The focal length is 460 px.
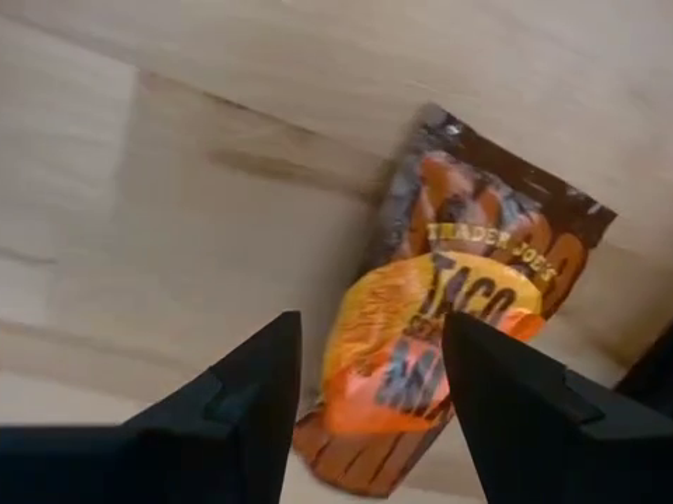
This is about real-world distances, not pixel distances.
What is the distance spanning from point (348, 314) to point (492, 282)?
4.9 centimetres

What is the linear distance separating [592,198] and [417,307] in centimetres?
7.2

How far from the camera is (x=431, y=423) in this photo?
0.501 feet

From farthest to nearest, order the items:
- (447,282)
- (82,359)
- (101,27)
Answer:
(82,359) > (447,282) > (101,27)

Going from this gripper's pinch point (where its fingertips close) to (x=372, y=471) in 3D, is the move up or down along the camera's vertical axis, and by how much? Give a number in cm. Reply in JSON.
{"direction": "down", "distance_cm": 5.6}

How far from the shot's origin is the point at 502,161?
0.464 ft

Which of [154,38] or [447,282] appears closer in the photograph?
[154,38]

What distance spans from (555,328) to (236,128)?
14.0cm

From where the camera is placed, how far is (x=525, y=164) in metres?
0.14

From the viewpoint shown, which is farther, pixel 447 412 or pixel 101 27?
pixel 447 412

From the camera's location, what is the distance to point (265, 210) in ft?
0.48

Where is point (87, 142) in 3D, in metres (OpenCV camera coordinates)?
(-0.072, -0.032, 0.131)

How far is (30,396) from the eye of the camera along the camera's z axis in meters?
0.17

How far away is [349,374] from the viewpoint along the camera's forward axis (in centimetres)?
14.2

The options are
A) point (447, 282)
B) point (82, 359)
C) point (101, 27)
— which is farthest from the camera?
point (82, 359)

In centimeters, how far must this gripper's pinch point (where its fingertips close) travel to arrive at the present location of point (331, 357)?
4.0

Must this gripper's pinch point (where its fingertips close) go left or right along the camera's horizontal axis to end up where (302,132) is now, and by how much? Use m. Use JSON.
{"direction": "left", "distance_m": 0.021}

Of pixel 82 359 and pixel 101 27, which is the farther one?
pixel 82 359

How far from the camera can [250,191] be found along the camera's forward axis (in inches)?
5.60

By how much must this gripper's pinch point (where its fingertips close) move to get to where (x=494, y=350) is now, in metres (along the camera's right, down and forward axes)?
(0.019, 0.001, -0.024)

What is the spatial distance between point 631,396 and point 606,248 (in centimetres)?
7.4

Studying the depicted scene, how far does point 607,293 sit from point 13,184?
20.8cm

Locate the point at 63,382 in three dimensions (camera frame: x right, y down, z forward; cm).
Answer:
(-10.5, 5.0, 17.4)

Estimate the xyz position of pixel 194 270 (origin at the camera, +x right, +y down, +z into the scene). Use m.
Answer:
(-0.048, 0.006, 0.154)

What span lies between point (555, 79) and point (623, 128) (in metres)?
0.03

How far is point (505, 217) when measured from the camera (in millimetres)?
145

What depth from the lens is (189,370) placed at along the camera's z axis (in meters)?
0.17
